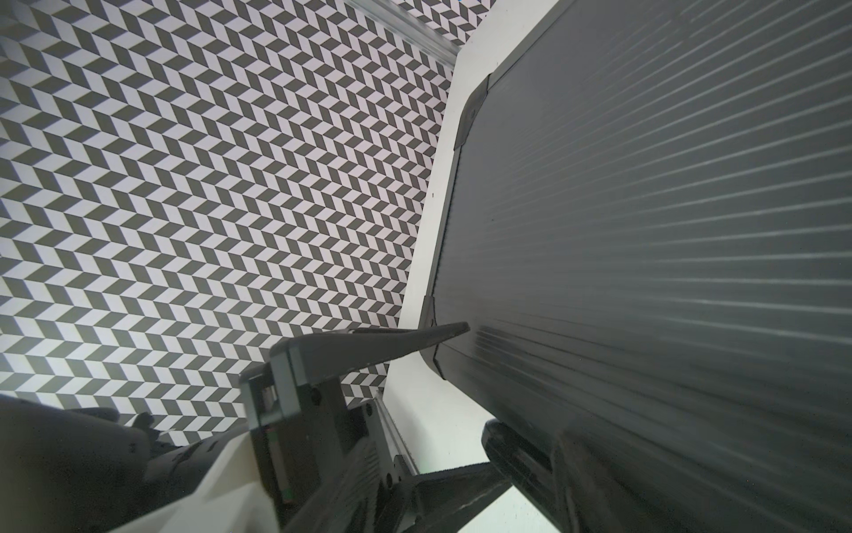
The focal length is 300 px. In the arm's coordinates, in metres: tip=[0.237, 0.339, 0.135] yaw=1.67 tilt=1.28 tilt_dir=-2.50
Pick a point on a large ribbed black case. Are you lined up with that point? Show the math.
Large ribbed black case: pixel (643, 269)
Going straight down, the gripper lands at: (538, 444)
Error right in the image ≈ 0.053 m
Error up in the image ≈ 0.048 m
Image right, in the arm's axes = (cos(yaw), sin(yaw)) = (cos(1.67), sin(1.67)) = (-0.099, 0.995)
Image up, in the arm's axes = (-sin(yaw), cos(yaw)) = (-0.995, -0.099)
Move = error right × image right + error up × image up = 0.053 × (-0.099, 0.995) + 0.048 × (-0.995, -0.099) = (-0.053, 0.048) m
Goal = tip + move = (0.237, 0.339) + (-0.053, 0.048) = (0.184, 0.387) m
Length of the move = √((-0.053)² + 0.048²) = 0.072 m
Lined up (within 0.02 m)? 0.072 ≥ 0.02, so no
